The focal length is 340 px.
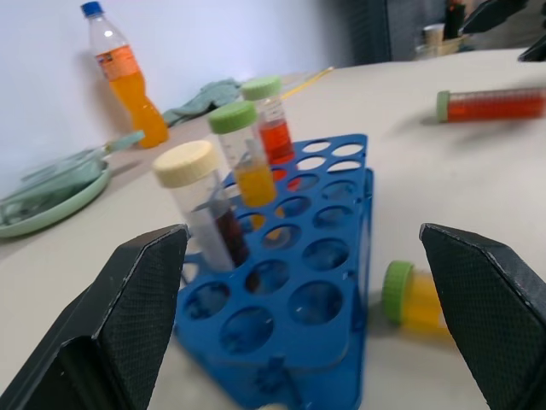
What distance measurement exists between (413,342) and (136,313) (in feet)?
0.525

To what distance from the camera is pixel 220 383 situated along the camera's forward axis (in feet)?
0.605

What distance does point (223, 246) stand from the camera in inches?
7.58

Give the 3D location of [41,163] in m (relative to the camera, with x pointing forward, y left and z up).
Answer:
(0.594, 0.416, 0.077)

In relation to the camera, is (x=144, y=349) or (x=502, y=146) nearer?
(x=144, y=349)

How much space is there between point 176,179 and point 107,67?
526 mm

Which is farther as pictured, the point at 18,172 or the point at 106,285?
the point at 18,172

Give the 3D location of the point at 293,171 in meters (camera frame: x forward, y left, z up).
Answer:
(0.293, -0.018, 0.031)

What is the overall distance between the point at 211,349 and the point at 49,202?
433 mm

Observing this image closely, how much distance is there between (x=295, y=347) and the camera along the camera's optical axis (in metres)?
0.143

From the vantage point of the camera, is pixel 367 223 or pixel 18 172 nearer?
pixel 367 223

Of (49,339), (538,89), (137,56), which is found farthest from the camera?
(137,56)

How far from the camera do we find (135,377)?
6.6 cm

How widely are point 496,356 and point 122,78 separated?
0.659 meters

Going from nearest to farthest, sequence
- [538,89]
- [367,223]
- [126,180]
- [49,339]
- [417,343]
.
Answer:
[49,339] → [417,343] → [367,223] → [538,89] → [126,180]

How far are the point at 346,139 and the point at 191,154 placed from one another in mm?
185

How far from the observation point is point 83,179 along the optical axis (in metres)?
0.478

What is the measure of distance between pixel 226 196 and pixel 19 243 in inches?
16.17

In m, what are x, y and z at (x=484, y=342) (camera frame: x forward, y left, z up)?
(0.072, -0.046, -0.030)

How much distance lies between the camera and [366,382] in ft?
0.554

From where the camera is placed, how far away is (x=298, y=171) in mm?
290

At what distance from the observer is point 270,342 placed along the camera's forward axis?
0.486ft

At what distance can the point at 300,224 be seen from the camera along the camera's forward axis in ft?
0.728
